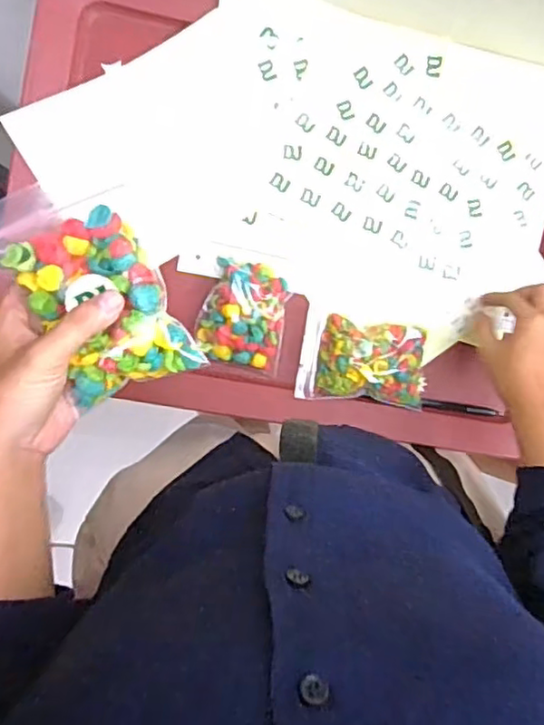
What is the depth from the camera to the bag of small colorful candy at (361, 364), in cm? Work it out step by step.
Edges: (299, 359), (425, 381)
Actual size across the line of sight ≈ 11.7 cm
Apparent size = √((425 - 299)² + (381 - 359)²) = 128 px
Focal length ≈ 610 px
Depth = focal length × actual size / apparent size = 610 × 11.7 / 128 = 55.8 cm
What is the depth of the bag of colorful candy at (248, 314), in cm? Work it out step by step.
Edges: (253, 263), (231, 365)
Actual size across the line of sight ≈ 9.4 cm
Apparent size = √((253 - 231)² + (365 - 263)²) = 104 px
Depth = focal length × actual size / apparent size = 610 × 9.4 / 104 = 55.1 cm
